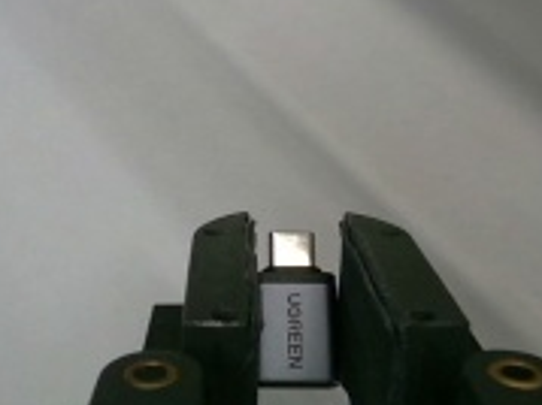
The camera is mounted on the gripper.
**Compute the depth of the small adapter @ (295, 321) in camera coordinates. Reply in plain English.**
From the lens, the small adapter @ (295, 321) is about 8.7 cm away.

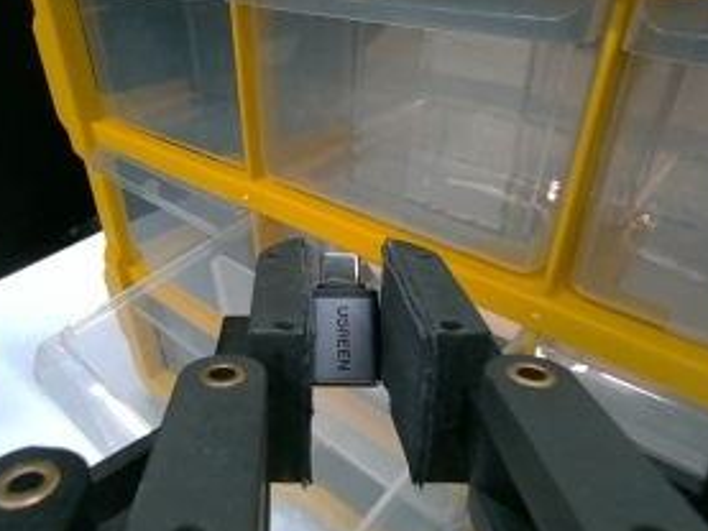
**Compute the depth of the point at (213, 95) in camera coordinates. Reply in plain English.**
From the lens, the point at (213, 95) is about 22.7 cm away.

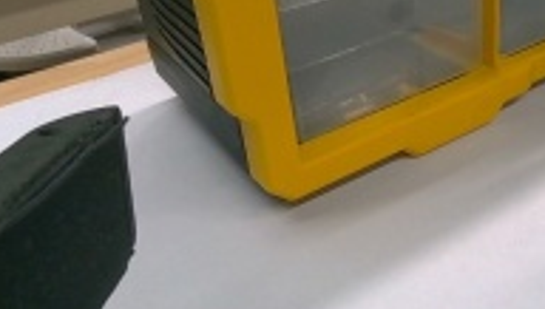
**Compute the depth of the organiser @ (239, 7) in camera coordinates. Reply in plain English.**
From the lens, the organiser @ (239, 7) is about 21.6 cm away.

